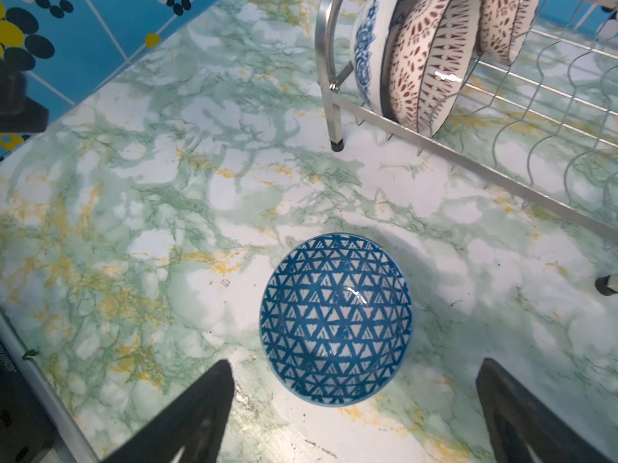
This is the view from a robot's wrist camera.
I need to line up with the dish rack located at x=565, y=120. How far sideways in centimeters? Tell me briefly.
Something like 27.2 cm to the right.

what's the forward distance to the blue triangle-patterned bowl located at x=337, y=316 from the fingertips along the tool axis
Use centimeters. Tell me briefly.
11.3 cm from the fingertips.

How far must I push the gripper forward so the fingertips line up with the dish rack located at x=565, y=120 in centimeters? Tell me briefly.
That'd be 29.1 cm.

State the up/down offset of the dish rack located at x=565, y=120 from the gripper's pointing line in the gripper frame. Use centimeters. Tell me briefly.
Offset is 5.5 cm up.

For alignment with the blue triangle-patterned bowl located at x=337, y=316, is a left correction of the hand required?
yes

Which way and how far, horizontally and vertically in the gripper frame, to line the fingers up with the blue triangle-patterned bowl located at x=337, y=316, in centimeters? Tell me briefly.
It's 1.2 cm to the left and 8.5 cm down.

